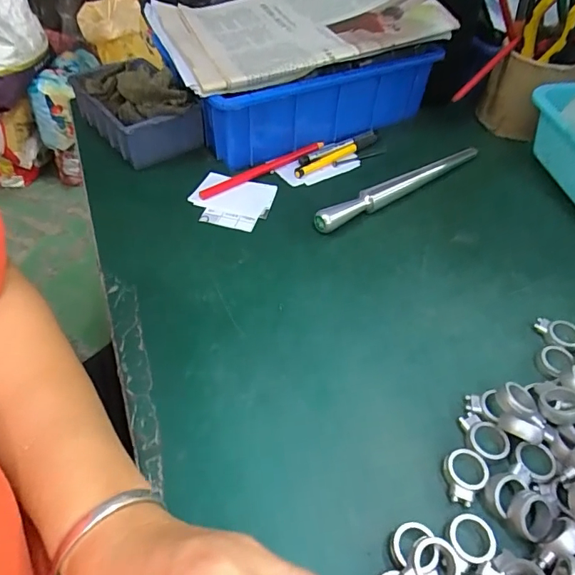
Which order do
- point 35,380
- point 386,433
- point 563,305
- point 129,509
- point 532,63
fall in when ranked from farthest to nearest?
point 532,63 > point 563,305 > point 386,433 > point 35,380 > point 129,509

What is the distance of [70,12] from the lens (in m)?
2.126

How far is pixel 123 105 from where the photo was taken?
1.603 feet

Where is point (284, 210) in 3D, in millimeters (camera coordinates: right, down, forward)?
(-3, -78, 457)

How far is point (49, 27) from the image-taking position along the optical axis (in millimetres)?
2187

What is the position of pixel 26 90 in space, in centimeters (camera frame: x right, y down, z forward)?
(-100.1, -75.5, 171.7)

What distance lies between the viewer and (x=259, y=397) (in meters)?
0.315

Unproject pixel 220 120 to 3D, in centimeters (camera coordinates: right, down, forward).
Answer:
(-7.0, -17.4, 46.4)

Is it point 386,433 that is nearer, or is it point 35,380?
point 35,380

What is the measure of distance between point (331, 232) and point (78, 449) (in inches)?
11.30

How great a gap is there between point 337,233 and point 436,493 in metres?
0.242

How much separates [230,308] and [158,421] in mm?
106

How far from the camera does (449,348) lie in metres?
0.350

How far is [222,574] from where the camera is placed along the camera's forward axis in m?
0.165

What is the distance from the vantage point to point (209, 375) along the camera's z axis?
1.067 feet

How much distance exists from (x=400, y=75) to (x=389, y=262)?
23.7 centimetres

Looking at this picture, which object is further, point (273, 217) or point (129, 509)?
point (273, 217)

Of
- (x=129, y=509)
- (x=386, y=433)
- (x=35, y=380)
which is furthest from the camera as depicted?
(x=386, y=433)

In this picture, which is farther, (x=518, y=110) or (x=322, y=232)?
(x=518, y=110)

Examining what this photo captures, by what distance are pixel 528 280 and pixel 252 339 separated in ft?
0.833

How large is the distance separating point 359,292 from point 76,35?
97.74 inches

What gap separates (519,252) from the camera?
0.424 metres

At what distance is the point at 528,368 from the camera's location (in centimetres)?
34.5
